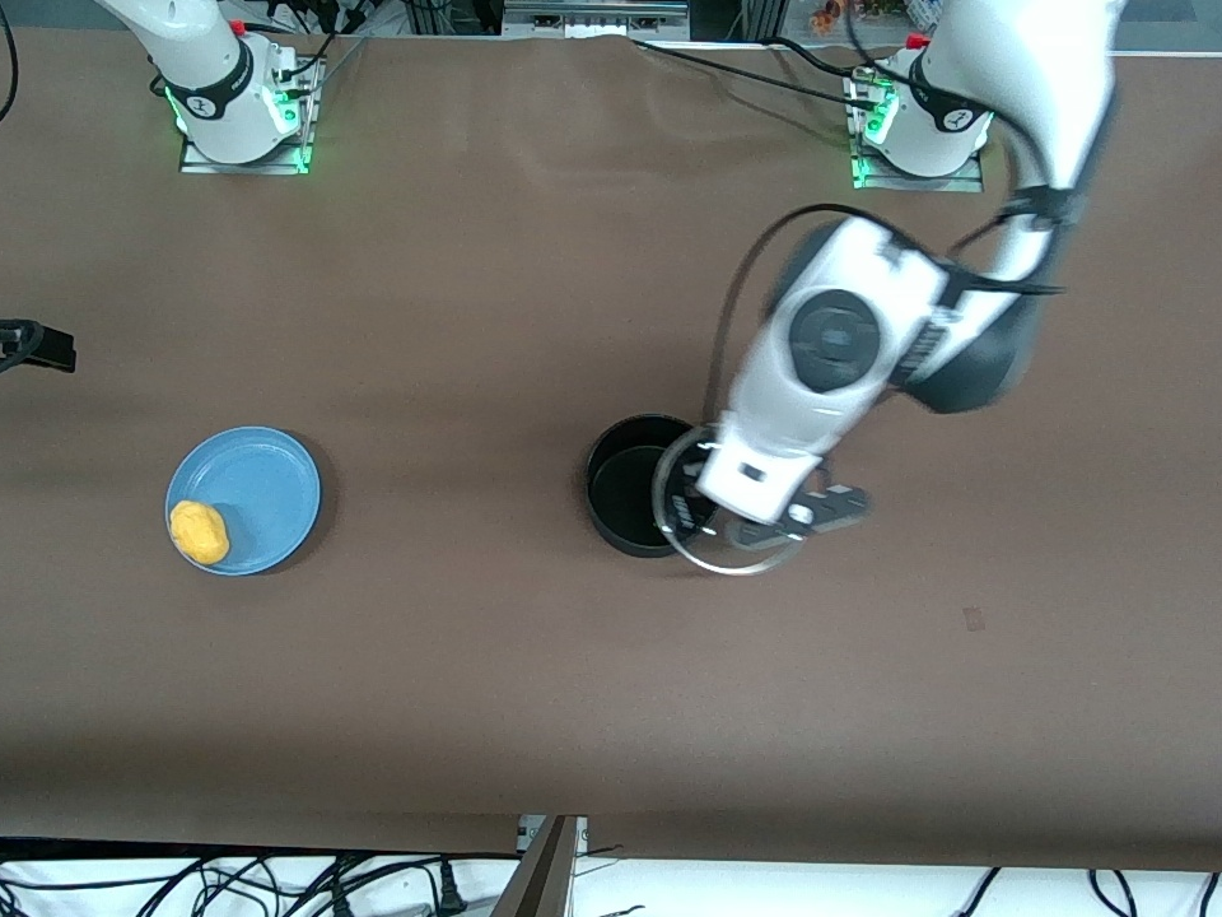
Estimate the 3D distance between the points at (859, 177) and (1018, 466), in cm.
48.7
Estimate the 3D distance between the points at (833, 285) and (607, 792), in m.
0.68
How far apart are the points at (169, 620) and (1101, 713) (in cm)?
115.1
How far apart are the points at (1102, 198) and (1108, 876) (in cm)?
92.9
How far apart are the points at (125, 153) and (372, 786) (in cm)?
100.4
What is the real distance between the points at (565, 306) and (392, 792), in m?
0.68
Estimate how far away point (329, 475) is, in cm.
110.1
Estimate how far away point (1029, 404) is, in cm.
113.5
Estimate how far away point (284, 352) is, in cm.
116.0
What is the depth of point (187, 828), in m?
0.96
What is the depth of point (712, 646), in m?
1.03
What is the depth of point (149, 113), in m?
1.28
